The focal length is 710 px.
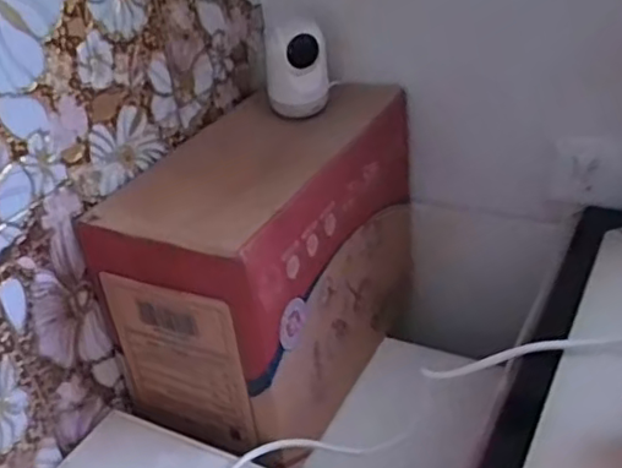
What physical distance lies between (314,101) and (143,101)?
0.201m

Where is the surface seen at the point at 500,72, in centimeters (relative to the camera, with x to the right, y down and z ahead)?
(24.5, -20.8, 95.7)

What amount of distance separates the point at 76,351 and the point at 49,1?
13.14 inches

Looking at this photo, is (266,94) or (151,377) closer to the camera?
(151,377)

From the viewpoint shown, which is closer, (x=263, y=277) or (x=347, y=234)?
(x=263, y=277)

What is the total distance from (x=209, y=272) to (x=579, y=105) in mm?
501

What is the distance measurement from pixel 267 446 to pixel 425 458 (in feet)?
0.596

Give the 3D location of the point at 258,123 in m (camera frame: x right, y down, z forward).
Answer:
(-0.063, -0.132, 0.862)

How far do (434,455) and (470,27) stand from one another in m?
0.545

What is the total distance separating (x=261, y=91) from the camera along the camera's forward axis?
35.76 inches

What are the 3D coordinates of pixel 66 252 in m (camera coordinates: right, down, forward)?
(-0.238, 0.018, 0.682)

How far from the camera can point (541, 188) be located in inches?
34.18

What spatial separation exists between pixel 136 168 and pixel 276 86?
0.202 metres

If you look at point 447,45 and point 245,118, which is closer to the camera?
point 245,118

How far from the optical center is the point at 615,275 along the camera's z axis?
2.600 ft

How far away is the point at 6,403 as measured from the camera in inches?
25.35

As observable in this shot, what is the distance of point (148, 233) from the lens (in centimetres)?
65.8

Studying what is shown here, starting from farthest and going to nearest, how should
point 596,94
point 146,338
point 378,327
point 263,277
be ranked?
point 378,327 → point 596,94 → point 146,338 → point 263,277

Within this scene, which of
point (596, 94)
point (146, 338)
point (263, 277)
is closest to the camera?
point (263, 277)

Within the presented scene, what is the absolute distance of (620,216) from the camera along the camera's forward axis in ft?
2.686

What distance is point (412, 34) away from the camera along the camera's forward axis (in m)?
1.033

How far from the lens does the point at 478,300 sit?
1.054 m

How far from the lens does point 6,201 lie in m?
0.614
